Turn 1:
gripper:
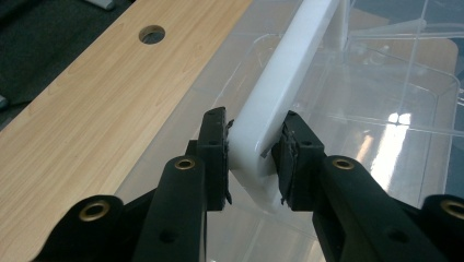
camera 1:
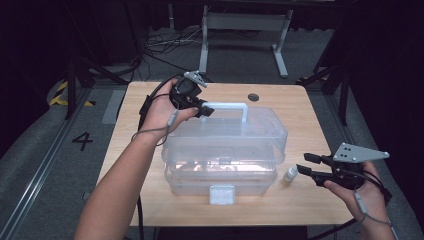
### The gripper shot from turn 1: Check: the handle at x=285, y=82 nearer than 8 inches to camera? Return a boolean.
True

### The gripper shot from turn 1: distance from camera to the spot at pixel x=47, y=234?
Depth: 11.7 inches.

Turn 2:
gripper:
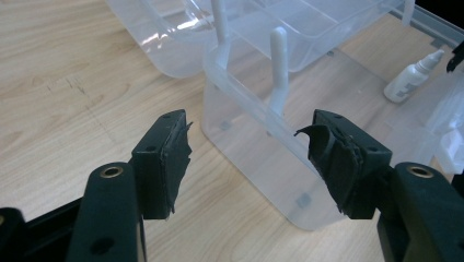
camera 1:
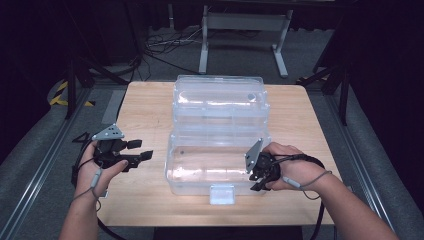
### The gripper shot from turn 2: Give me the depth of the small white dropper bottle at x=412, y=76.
Depth: 12.7 inches.

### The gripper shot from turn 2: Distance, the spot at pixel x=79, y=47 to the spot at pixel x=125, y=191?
Looks like 12.9 inches.

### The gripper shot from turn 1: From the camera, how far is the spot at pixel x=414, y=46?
Roughly 16.8 inches from the viewpoint.

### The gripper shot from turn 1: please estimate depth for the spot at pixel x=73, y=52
It's about 49.5 inches away.

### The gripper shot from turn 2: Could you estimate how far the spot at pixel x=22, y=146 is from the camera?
Depth: 8.9 inches.

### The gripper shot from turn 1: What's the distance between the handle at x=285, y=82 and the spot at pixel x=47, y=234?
Approximately 14.0 inches.

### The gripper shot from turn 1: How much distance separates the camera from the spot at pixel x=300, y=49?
Approximately 4.7 inches.

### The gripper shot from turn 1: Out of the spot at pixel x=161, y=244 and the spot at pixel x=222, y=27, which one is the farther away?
the spot at pixel x=222, y=27

